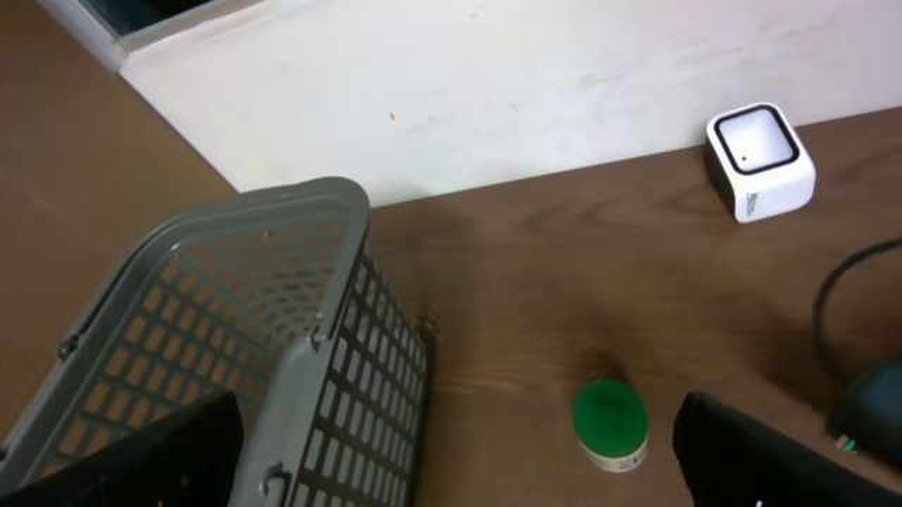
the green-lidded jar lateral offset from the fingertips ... 14 cm to the right
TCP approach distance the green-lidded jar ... 24 cm
